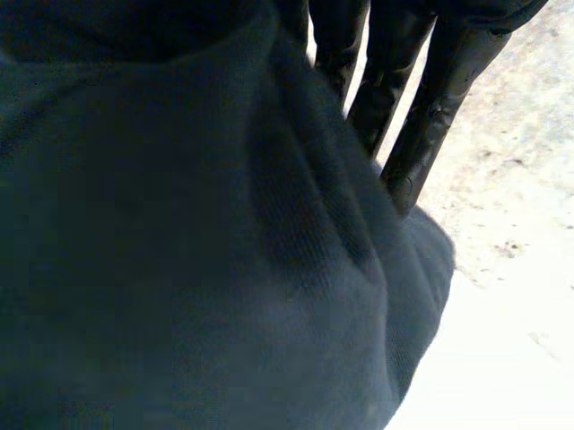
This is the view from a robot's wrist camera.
Prompt: Next: depth of the spot at pixel (548, 298) minus depth of the spot at pixel (339, 65). Reply in plain English.
Response: Subtracting the depth of the spot at pixel (339, 65) from that of the spot at pixel (548, 298) gives 33.1 centimetres.

Prompt: Next: depth of the spot at pixel (449, 192) minus depth of the spot at pixel (403, 46). Reply in plain English.
Response: Subtracting the depth of the spot at pixel (403, 46) from that of the spot at pixel (449, 192) gives 41.8 centimetres.

Prompt: Depth of the spot at pixel (531, 236) from the viewer? Reply in plain English.
Response: The spot at pixel (531, 236) lies at roughly 47.4 centimetres from the camera.

Prompt: The spot at pixel (510, 316) — depth? Reply in plain English.
Response: From the viewpoint of this photo, the spot at pixel (510, 316) is 48.3 centimetres away.

Prompt: The spot at pixel (460, 172) is less than 31 centimetres from camera, true? True or false?
Response: False.

Prompt: What's the distance between the spot at pixel (548, 298) and the spot at pixel (510, 316)? Reply in plain English.
Response: Straight-line distance, the spot at pixel (548, 298) to the spot at pixel (510, 316): 5.2 centimetres.

